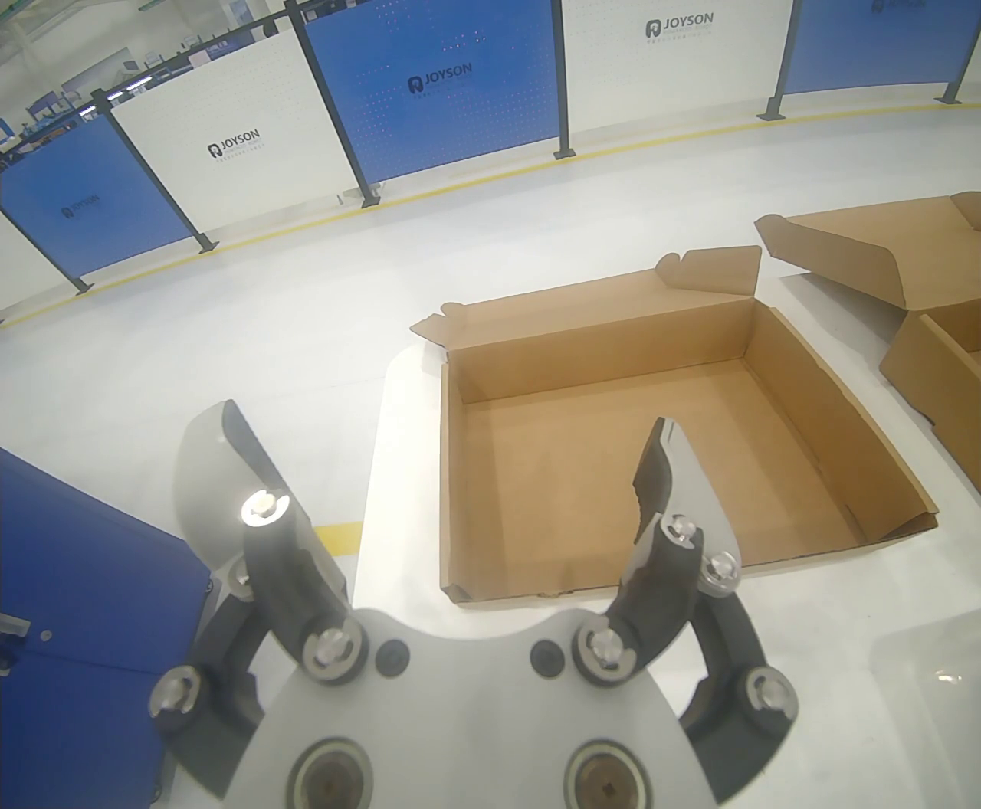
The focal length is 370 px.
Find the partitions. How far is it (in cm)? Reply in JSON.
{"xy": [428, 91], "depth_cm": 228.5}
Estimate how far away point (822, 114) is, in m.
2.359
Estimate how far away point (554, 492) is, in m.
0.328
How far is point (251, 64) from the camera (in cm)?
209.1
